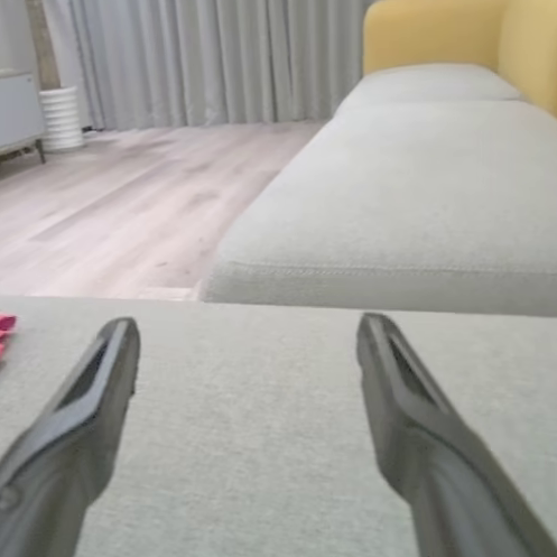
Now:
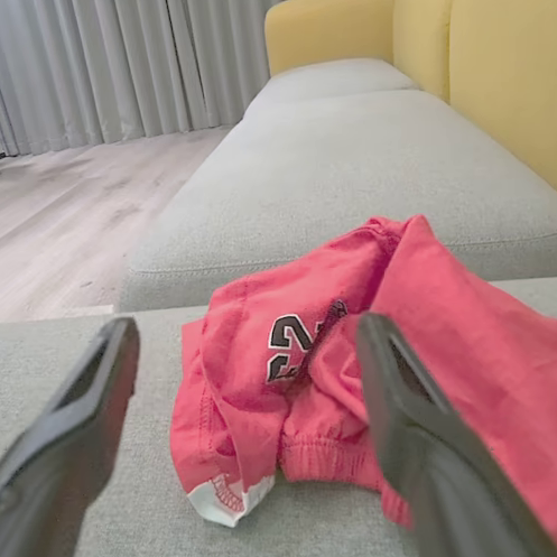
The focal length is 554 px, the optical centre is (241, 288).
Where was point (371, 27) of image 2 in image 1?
[477, 32]
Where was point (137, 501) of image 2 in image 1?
[250, 511]
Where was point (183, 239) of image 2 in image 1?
[277, 234]
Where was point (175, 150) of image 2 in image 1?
[258, 140]
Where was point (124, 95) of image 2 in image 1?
[213, 80]
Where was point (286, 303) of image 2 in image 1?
moved
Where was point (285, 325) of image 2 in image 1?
moved
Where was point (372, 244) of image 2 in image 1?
moved
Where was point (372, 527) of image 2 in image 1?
out of view
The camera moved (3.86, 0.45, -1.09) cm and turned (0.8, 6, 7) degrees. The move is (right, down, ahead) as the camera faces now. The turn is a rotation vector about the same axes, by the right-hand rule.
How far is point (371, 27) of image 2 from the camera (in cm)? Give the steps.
In image 1: (477, 32)
Lens distortion: small
Corrected for the turn = (477, 32) rotated by (-0.8, -6, -7) degrees = (379, 28)
Shift in x = 379 − 371 = 8 px, too small to triangulate
Depth ≈ 254.4 cm
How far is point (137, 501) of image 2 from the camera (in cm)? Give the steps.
In image 1: (250, 511)
Lens distortion: small
Corrected for the turn = (250, 511) rotated by (-0.8, -6, -7) degrees = (220, 521)
Shift in x = 220 − 137 = 83 px
Pixels from centre = 220 − 241 = -21 px
Depth = (focal length × move right − pixels from centre × move ahead) / shift = (554 × 3.86 − (-21) × (-1.09)) / 83 = (2138.44 − 22.89) / 83 = 2115.55 / 83 = 25.5 cm
